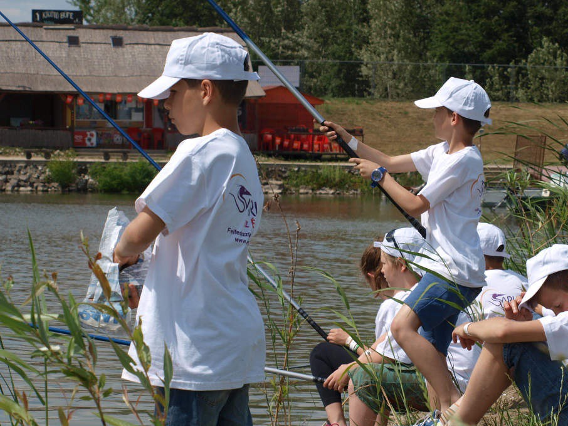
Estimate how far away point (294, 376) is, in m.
7.674
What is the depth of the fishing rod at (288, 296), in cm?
698.5
